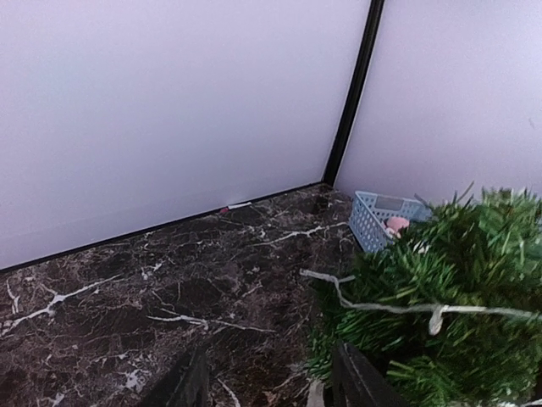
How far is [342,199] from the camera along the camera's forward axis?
2.597 ft

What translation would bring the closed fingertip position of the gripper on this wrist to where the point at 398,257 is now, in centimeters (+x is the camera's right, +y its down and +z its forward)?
(7.0, -2.6, 5.2)

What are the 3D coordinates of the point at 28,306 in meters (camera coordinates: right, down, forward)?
(-0.315, 0.136, 0.283)

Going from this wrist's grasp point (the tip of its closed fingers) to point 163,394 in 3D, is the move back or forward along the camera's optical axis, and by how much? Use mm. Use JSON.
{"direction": "back", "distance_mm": 24}

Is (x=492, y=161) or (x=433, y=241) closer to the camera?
(x=433, y=241)

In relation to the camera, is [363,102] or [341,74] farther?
[363,102]

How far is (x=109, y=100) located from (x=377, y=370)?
44.6 cm

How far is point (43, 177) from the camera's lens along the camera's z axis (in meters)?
0.34

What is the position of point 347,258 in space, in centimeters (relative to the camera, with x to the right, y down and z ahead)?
(16.3, 10.4, 54.4)

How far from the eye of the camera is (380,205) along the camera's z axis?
655 millimetres

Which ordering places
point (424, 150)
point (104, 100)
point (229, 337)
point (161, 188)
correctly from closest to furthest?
point (229, 337), point (104, 100), point (161, 188), point (424, 150)

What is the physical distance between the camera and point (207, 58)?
45.4 cm

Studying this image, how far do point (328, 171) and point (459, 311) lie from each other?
2.720 ft

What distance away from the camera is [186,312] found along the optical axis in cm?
36.1

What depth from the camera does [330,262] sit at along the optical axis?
0.52 m

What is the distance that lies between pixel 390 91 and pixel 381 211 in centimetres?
35.7

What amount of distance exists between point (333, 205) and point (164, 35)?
0.56 metres

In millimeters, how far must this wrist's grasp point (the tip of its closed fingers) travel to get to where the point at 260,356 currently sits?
266

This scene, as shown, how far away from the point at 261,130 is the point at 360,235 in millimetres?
313

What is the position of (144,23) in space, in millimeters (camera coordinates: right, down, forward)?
(-176, -266, 346)

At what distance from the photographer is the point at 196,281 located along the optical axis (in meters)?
0.42

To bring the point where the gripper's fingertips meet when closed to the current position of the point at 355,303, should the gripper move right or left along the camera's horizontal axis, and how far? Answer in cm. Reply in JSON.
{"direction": "right", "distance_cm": 5.1}

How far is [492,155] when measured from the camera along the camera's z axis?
56.9 cm

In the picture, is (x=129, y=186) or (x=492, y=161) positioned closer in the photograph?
(x=129, y=186)

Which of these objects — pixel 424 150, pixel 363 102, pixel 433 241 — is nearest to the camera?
pixel 433 241

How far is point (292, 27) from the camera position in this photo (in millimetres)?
542

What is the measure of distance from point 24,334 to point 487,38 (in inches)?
41.88
